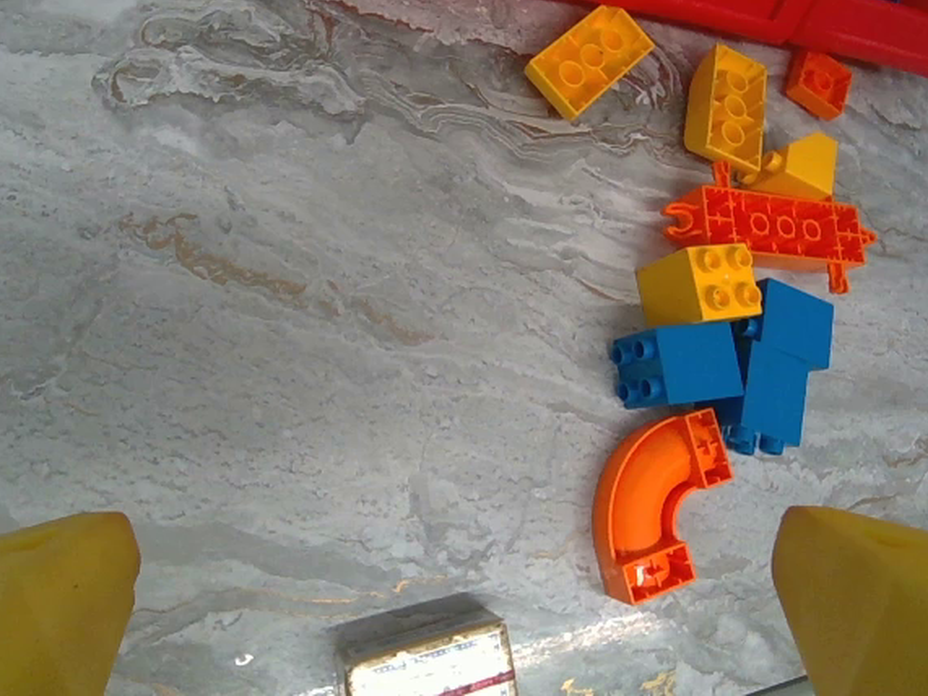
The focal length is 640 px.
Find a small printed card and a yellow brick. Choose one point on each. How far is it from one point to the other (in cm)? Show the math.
Small printed card: at (423, 656), depth ≈ 21.8 cm
Yellow brick: at (590, 60), depth ≈ 29.4 cm
Offset across the image ≈ 24.6 cm
Depth offset = 29.4 − 21.8 = 7.6 cm
Straight-line distance = √(offset across the image² + depth offset²) = √(24.6² + 7.6²) = 25.7 cm
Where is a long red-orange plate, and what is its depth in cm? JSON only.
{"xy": [769, 226], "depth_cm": 30.4}
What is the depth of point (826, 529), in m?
0.081
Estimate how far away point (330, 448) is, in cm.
24.0
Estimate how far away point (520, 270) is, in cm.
28.1
